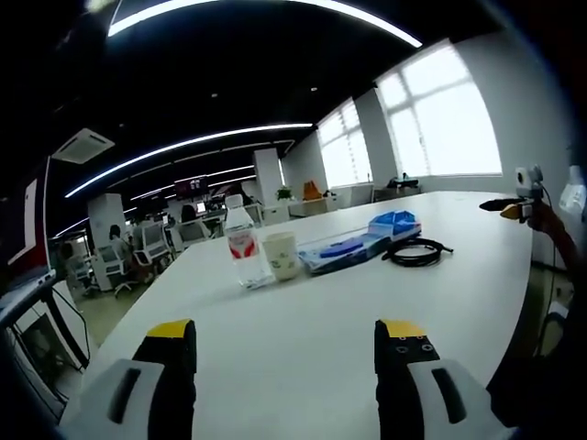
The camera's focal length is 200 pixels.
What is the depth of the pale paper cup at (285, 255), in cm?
38.1
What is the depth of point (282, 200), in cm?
396.5
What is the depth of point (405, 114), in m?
2.112
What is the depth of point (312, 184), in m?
3.659
